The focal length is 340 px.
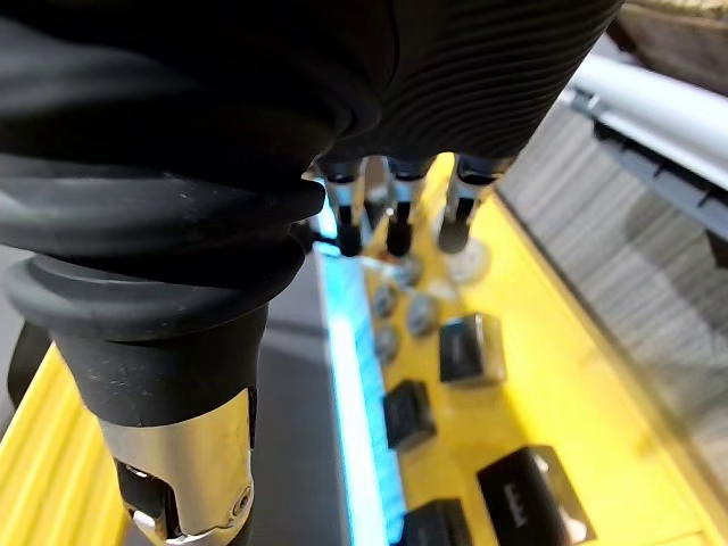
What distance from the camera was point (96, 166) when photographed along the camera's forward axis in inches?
1.84

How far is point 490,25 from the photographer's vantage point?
0.058m

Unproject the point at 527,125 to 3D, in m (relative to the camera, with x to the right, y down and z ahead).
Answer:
(0.042, -0.040, 0.086)

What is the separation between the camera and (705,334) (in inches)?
19.17

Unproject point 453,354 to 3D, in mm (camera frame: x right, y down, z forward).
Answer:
(159, 110, 576)

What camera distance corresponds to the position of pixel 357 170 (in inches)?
4.62

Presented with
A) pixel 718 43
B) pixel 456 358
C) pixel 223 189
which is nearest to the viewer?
pixel 223 189

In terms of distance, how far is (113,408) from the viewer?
0.068 m

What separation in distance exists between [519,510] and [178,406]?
0.500 m

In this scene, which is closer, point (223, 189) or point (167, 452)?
point (223, 189)

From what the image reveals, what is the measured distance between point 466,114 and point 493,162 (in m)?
0.028

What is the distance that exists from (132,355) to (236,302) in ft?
0.069

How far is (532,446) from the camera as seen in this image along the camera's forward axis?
0.453 metres

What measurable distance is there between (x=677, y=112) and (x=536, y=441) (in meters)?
0.431

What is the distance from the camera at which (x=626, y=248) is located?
605mm

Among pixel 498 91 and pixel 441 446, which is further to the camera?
pixel 441 446

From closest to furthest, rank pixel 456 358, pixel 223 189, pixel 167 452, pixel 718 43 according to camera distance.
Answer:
pixel 223 189, pixel 167 452, pixel 718 43, pixel 456 358

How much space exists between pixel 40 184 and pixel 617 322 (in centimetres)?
73.5

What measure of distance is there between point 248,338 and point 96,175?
41mm

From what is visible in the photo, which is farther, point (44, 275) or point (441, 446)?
point (441, 446)

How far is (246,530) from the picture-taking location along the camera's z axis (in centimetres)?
12.1

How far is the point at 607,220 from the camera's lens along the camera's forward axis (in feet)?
2.118

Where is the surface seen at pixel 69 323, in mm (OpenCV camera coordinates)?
(-46, 6, 55)
